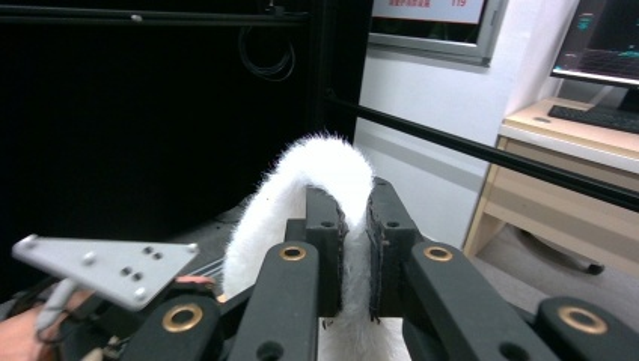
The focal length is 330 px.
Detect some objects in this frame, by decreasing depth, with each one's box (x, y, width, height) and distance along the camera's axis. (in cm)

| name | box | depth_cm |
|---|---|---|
| coiled black cable | [238, 27, 59, 54] | 150.9 |
| computer monitor | [552, 0, 87, 113] | 124.2 |
| framed wall sign | [369, 0, 137, 66] | 121.8 |
| black keyboard | [549, 105, 90, 29] | 118.6 |
| wooden desk | [464, 99, 175, 178] | 112.5 |

